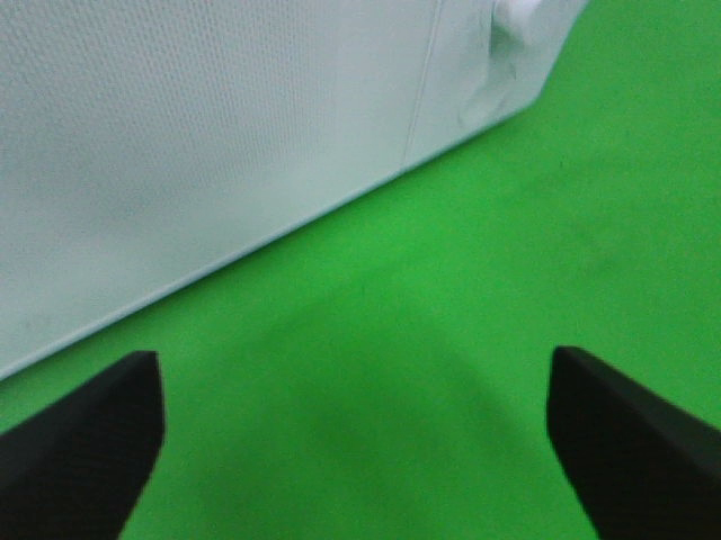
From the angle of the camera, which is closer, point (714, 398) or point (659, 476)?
point (659, 476)

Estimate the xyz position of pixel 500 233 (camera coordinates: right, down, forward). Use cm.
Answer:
(7.1, -0.6, 27.9)

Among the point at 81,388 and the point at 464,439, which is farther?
the point at 464,439

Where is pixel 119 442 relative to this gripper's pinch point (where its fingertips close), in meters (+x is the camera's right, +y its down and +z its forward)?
(-0.042, 0.003, -0.021)

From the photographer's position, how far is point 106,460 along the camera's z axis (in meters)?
0.10

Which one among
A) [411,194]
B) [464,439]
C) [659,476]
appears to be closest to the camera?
[659,476]

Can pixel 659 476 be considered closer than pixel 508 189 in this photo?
Yes

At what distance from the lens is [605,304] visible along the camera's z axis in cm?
25.7

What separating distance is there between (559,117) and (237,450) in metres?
0.25

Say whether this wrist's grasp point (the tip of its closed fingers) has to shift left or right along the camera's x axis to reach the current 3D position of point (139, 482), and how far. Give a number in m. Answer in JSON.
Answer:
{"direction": "left", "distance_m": 0.042}

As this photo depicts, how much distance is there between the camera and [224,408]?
0.23m

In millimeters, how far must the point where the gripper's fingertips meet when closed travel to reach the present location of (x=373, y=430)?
113

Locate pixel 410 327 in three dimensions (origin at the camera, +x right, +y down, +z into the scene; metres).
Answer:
(0.023, 0.037, 0.250)

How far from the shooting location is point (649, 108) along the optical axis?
32.8cm

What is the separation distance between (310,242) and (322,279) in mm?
22

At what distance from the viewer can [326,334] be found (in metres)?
0.25

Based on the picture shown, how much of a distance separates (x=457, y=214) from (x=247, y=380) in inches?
5.19

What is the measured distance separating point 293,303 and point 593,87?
226 mm

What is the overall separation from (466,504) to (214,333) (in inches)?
4.94

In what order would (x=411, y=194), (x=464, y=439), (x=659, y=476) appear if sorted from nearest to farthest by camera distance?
(x=659, y=476), (x=464, y=439), (x=411, y=194)

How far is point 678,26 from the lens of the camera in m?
0.37

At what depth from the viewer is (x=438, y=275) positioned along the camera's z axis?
265 mm

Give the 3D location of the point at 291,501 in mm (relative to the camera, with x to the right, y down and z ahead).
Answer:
(-25, 97, 212)

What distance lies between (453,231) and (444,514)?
0.13m

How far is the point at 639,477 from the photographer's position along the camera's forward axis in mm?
88

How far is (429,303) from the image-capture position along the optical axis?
25.7 centimetres

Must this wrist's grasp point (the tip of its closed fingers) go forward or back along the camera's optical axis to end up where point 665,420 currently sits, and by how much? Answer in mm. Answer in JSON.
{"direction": "back", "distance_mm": 33}
